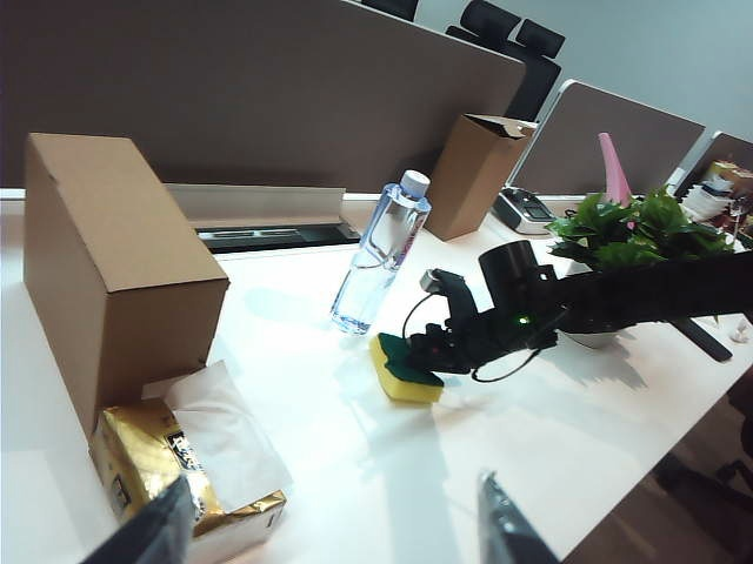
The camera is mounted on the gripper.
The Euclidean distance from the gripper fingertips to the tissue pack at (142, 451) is 36.9cm.
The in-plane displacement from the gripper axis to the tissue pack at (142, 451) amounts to 17.8cm to the left and 23.0cm down.
